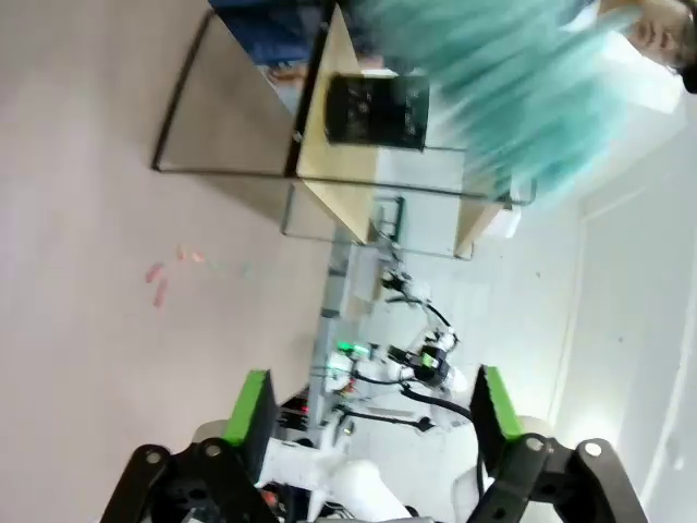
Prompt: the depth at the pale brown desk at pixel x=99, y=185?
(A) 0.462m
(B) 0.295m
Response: B

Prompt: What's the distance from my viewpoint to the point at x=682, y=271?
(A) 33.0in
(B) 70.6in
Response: B

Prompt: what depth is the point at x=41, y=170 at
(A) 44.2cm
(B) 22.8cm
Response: B

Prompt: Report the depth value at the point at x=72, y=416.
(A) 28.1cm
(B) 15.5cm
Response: A

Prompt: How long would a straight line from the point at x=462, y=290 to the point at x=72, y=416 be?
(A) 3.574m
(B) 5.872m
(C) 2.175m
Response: A

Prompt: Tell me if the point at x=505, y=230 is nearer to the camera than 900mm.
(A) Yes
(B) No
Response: A

